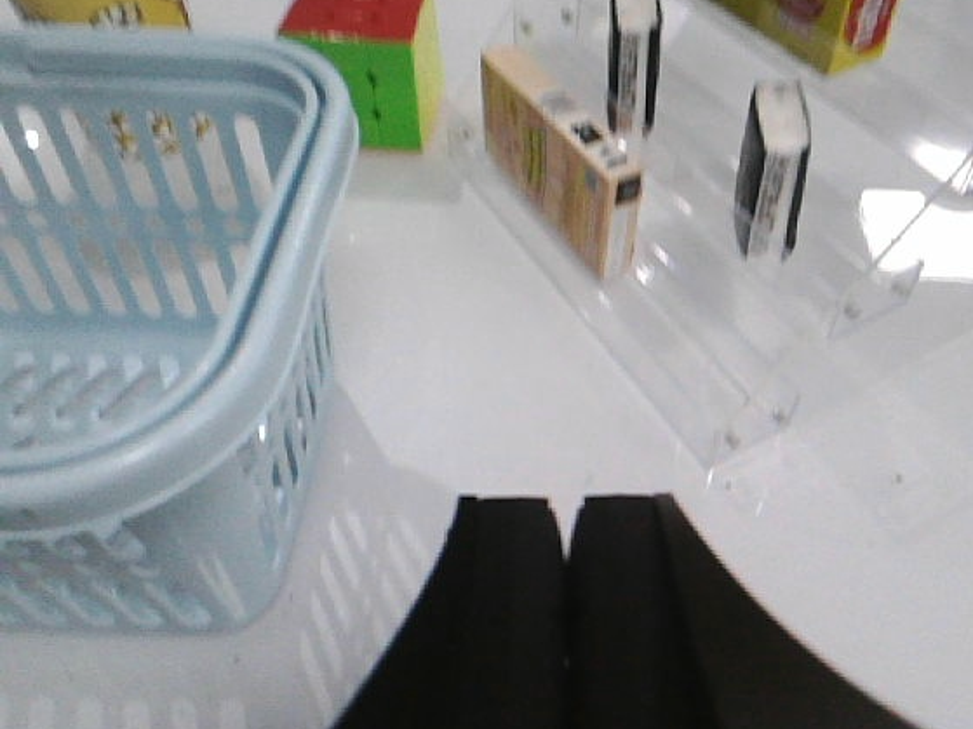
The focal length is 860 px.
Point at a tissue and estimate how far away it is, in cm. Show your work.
Location: (770, 167)
Endpoints: (760, 255), (785, 81)
Size in the image = √((785 − 760)² + (255 − 81)²) = 176 px
True size ≈ 8.5 cm
Depth = focal length × true size / size in the image = 860 × 8.5 / 176 = 41.5 cm
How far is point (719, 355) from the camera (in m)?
0.50
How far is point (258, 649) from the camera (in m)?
0.38
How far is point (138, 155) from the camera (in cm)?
39.6
